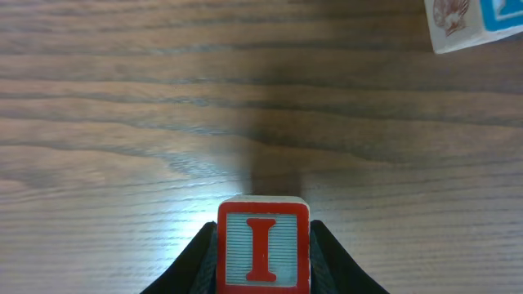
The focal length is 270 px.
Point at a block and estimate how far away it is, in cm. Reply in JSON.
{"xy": [264, 262], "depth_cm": 8.1}
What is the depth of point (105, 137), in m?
0.135
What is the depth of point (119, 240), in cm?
14.0
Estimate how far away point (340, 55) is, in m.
0.123
